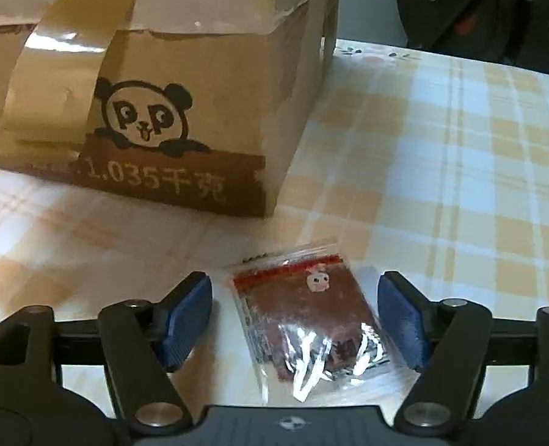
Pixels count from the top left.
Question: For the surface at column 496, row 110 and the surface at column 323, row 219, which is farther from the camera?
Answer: The farther one is the surface at column 496, row 110.

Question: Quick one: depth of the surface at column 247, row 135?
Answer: Roughly 0.172 meters.

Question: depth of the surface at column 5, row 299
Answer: 0.170 meters from the camera.

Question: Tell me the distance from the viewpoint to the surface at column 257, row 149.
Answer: Approximately 0.176 meters.

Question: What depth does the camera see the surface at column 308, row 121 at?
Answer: The depth is 0.267 meters.

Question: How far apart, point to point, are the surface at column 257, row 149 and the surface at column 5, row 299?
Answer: Roughly 0.126 meters.

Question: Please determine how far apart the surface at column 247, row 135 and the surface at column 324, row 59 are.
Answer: About 0.137 meters.

